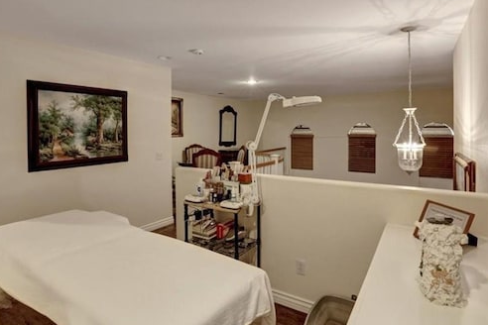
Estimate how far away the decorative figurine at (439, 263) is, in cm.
109.4
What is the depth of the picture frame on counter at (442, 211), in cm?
164.7
